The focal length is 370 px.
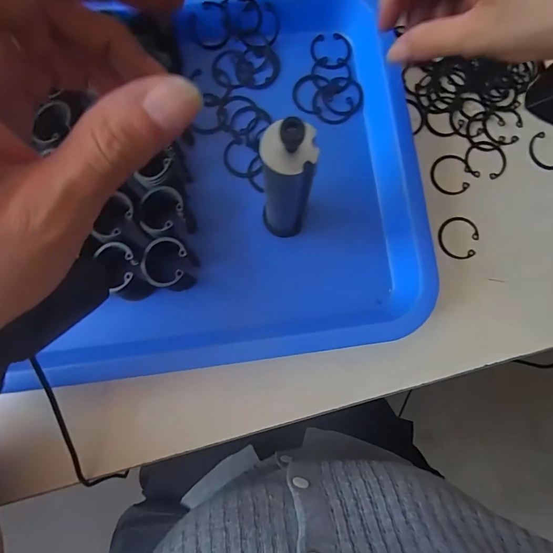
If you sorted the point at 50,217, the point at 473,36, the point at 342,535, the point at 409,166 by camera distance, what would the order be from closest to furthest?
the point at 50,217
the point at 473,36
the point at 342,535
the point at 409,166

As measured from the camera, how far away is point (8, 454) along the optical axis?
268 millimetres

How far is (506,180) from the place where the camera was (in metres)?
0.322

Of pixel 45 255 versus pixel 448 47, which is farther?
pixel 448 47

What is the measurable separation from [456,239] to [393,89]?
0.439ft

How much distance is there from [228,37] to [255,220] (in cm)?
16.2

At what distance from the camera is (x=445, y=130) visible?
327 mm

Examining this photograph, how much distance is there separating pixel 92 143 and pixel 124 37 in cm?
6.4

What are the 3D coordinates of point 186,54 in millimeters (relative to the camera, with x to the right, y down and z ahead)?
(-78, -194, 323)

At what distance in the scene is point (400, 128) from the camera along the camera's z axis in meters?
0.294

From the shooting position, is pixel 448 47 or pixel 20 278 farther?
pixel 448 47

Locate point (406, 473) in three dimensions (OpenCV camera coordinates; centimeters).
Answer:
(8.9, 13.6, 25.5)

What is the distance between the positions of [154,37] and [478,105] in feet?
0.916

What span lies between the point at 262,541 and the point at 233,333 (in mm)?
142

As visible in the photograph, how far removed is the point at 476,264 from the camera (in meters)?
0.312

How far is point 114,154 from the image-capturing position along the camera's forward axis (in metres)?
0.102

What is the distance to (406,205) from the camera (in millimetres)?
287

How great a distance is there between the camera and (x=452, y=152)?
12.75 inches

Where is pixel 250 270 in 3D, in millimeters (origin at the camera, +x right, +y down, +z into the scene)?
(-22, -5, 316)

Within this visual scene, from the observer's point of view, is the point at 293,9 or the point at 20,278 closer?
the point at 20,278

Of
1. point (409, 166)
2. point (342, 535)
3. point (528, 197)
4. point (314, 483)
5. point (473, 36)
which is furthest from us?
point (528, 197)

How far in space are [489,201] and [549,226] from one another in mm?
53

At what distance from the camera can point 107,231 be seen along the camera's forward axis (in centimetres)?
27.0
